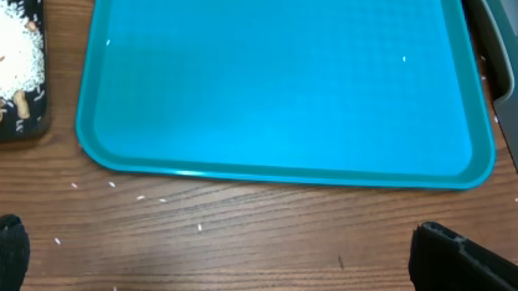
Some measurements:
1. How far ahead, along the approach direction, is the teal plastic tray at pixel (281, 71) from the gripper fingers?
0.315 meters
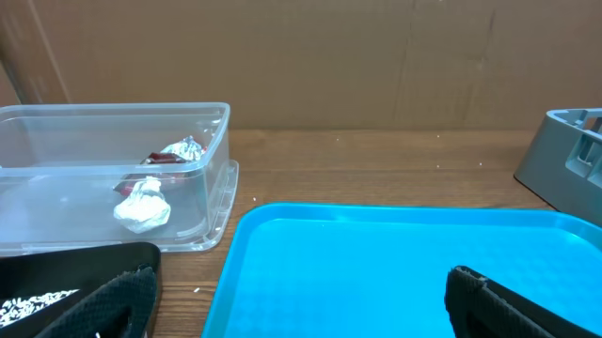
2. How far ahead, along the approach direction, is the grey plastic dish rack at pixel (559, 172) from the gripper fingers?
0.280 meters
